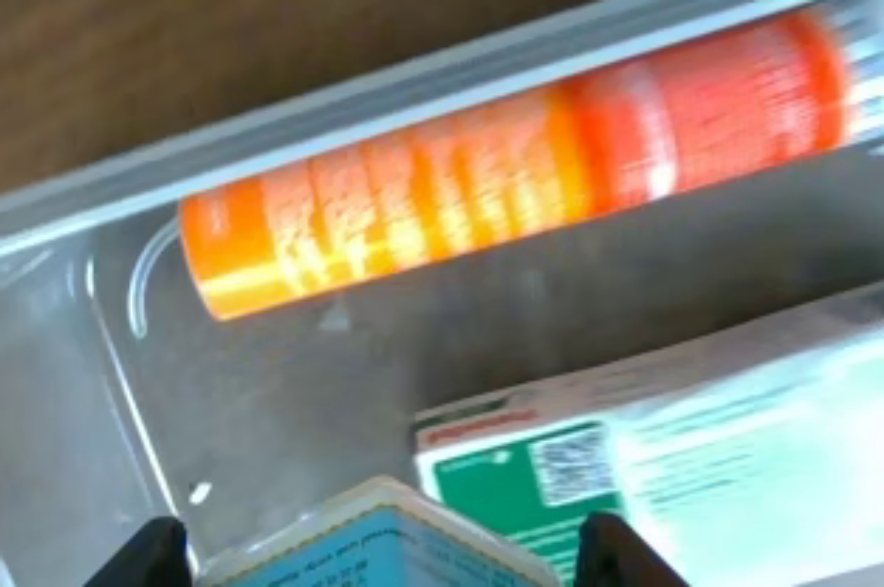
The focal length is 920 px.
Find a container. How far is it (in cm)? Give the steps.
Position in the image: (797, 86)
Endpoints: (548, 85), (588, 217)
Size in the image = √((588 − 548)² + (217 − 85)²) = 138 px
True size ≈ 2.5 cm
Distance = focal length × true size ÷ size in the image = 920 × 2.5 ÷ 138 = 16.7 cm
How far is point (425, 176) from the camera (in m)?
0.160
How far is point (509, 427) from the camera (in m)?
0.177
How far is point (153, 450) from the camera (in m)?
0.210
